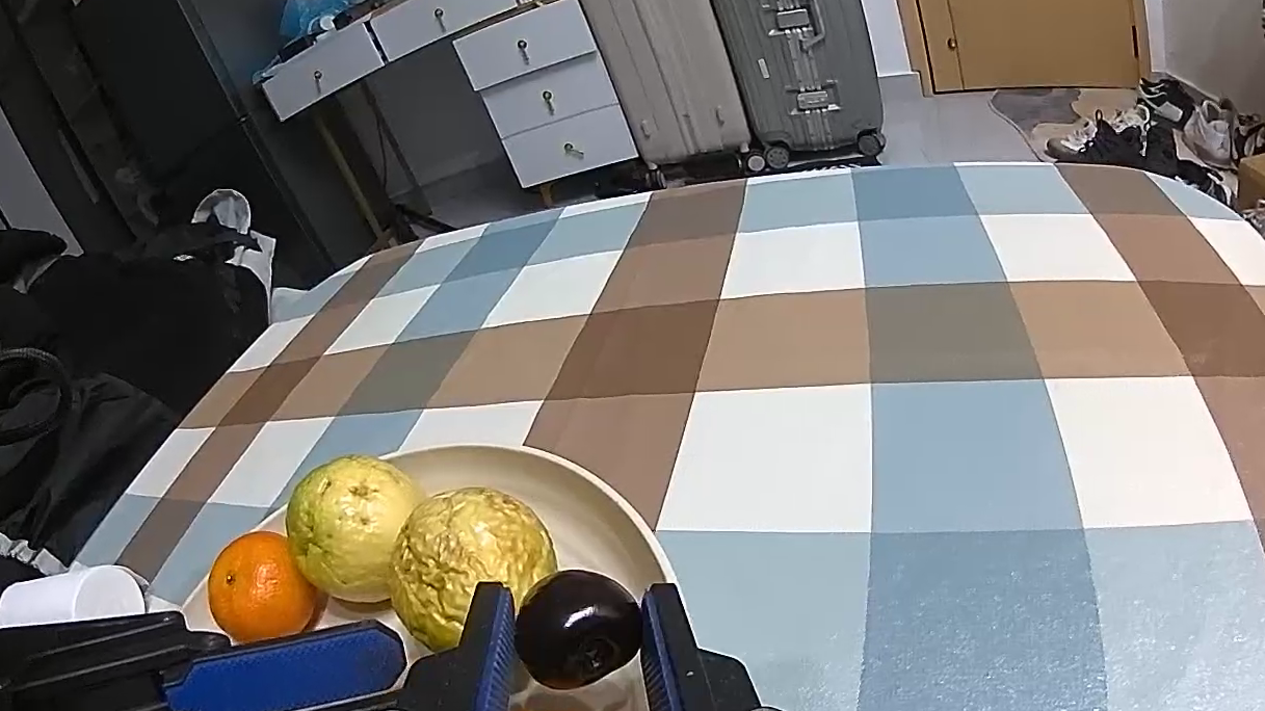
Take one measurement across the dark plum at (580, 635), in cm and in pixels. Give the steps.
True size ≈ 2.2 cm
Opposite edges: (547, 577), (604, 675)
Size in the image = √((604 - 547)² + (675 - 577)²) = 113 px
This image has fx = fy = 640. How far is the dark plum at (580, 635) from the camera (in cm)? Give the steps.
Distance = focal length · true size / size in the image = 640 · 2.2 / 113 = 12.5 cm
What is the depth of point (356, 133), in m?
2.169
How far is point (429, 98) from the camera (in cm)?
209.9
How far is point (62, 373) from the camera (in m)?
0.546
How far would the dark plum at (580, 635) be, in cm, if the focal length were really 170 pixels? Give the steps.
Distance = focal length · true size / size in the image = 170 · 2.2 / 113 = 3.3 cm
